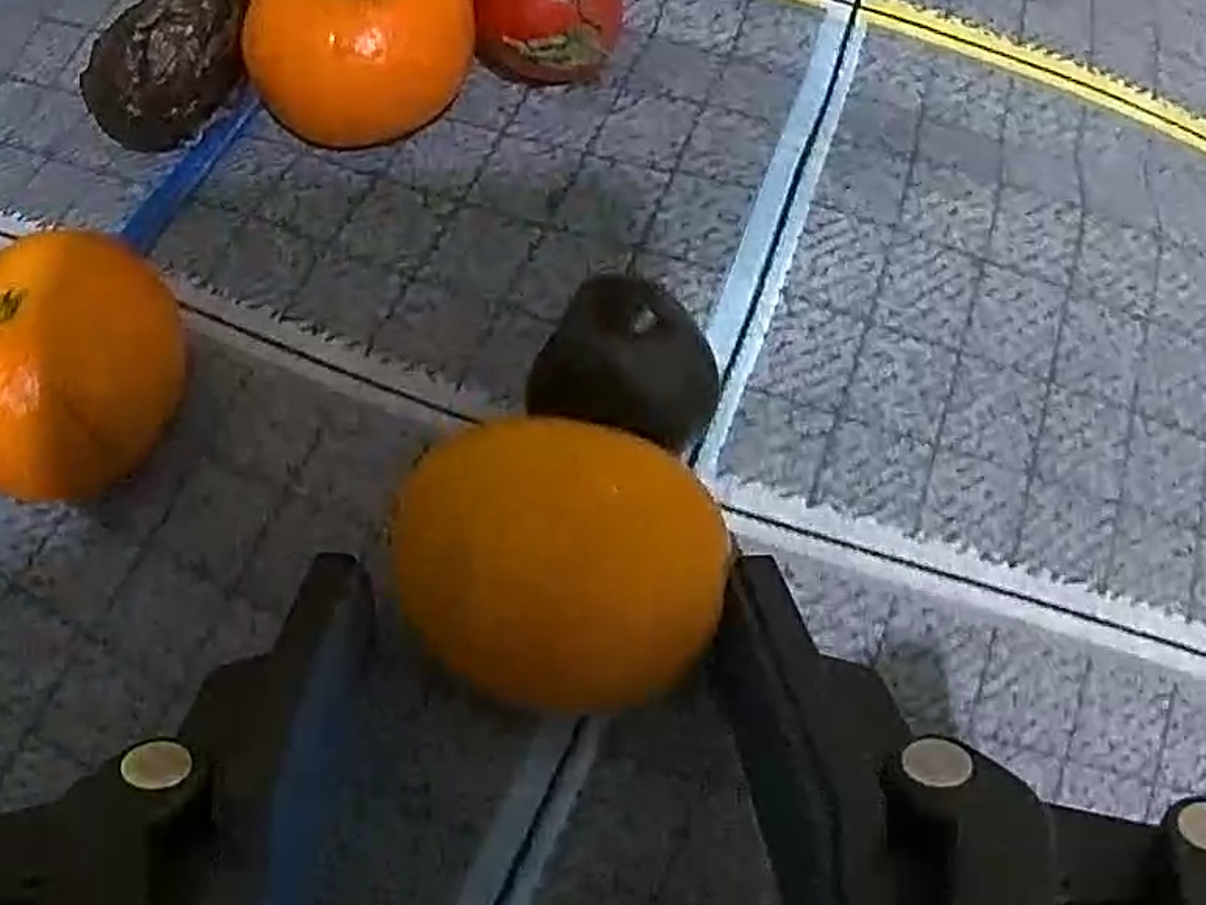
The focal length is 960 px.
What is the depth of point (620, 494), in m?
0.107
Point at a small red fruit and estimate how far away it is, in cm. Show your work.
Location: (550, 3)
Endpoints: (475, 7), (622, 7)
Size in pixels = 622 - 475 = 147 px
Real size ≈ 2.6 cm
Depth = focal length * real size / size in pixels = 960 * 2.6 / 147 = 17.0 cm
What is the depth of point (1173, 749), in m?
0.110
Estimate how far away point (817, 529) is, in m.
0.133
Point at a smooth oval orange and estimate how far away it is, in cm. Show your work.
Location: (560, 560)
Endpoints: (389, 535), (723, 595)
Size in pixels = sqrt((723 - 389)^2 + (595 - 535)^2) = 339 px
Real size ≈ 3.9 cm
Depth = focal length * real size / size in pixels = 960 * 3.9 / 339 = 11.0 cm
